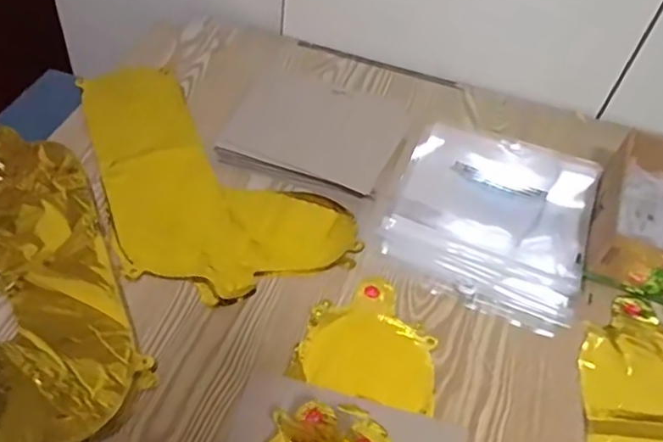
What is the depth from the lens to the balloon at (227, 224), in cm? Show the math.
Edge pixels: (85, 80), (327, 269)
True size across the line of sight ≈ 35.7 cm
Size in pixels = √((327 − 85)² + (269 − 80)²) = 307 px
Focal length ≈ 590 px
Distance = focal length × true size / size in pixels = 590 × 35.7 / 307 = 68.6 cm
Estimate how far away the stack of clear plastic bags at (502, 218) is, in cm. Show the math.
Edge pixels: (378, 229), (581, 292)
True size across the line of sight ≈ 23.5 cm
Size in pixels = √((581 − 378)² + (292 − 229)²) = 213 px
Distance = focal length × true size / size in pixels = 590 × 23.5 / 213 = 65.1 cm
